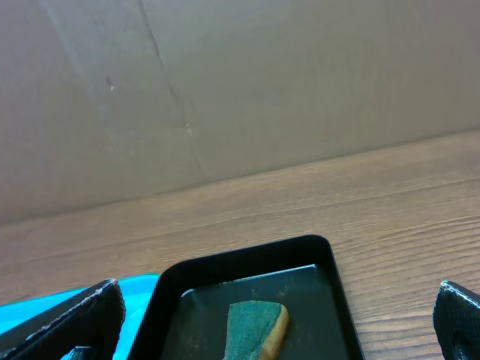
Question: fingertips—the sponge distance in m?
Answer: 0.207 meters

